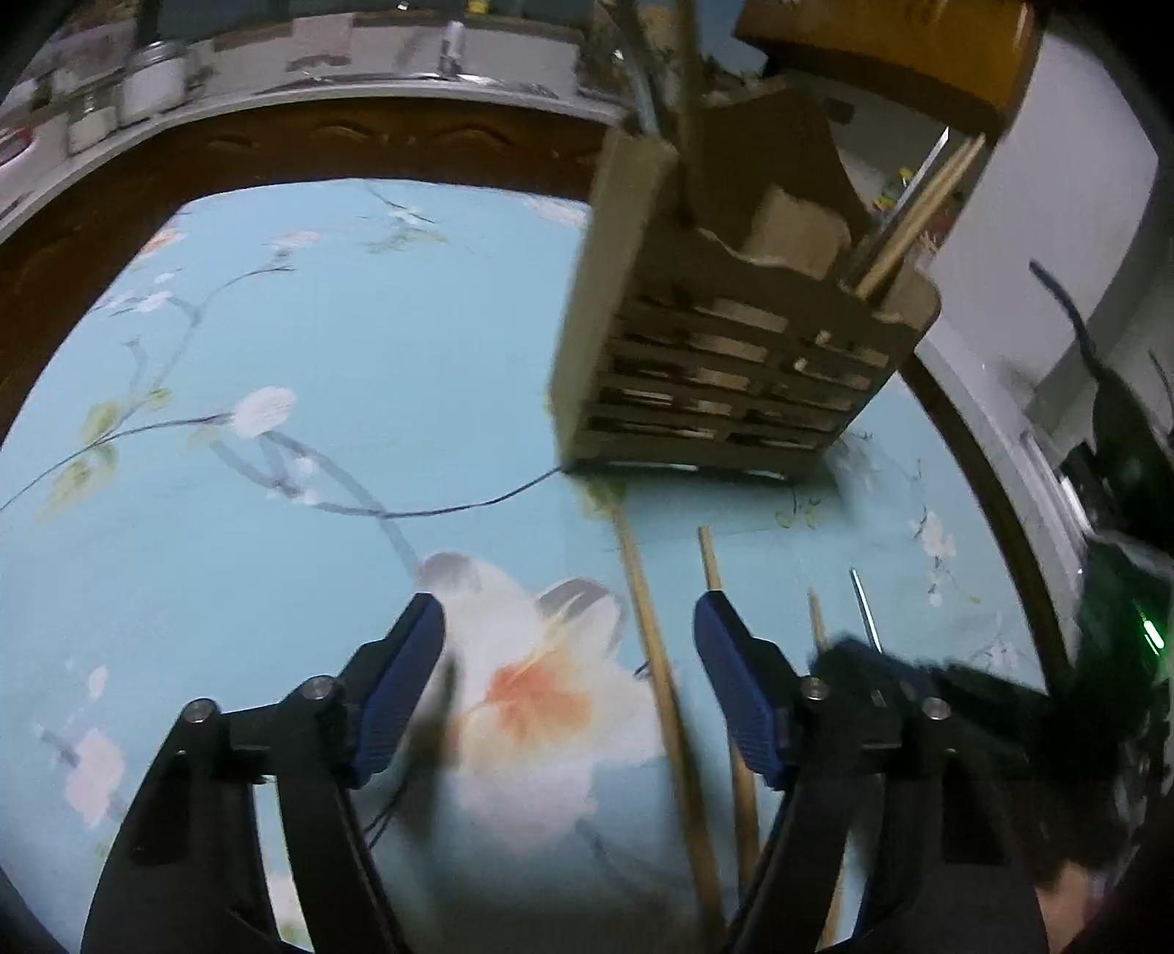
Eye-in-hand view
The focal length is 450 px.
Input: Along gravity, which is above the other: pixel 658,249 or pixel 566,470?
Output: Pixel 658,249.
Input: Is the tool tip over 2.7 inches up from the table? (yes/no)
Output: No.
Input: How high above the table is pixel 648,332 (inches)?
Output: 3.0 inches.
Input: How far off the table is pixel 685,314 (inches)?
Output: 3.4 inches.
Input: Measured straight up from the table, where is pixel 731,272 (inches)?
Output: 4.1 inches.
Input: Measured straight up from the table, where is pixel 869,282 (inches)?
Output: 4.5 inches.
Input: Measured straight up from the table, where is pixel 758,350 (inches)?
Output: 3.0 inches.
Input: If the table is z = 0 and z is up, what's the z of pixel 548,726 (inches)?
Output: 0.0 inches.
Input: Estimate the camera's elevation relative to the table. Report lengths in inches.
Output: 6.0 inches.
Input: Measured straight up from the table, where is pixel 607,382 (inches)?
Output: 2.0 inches.
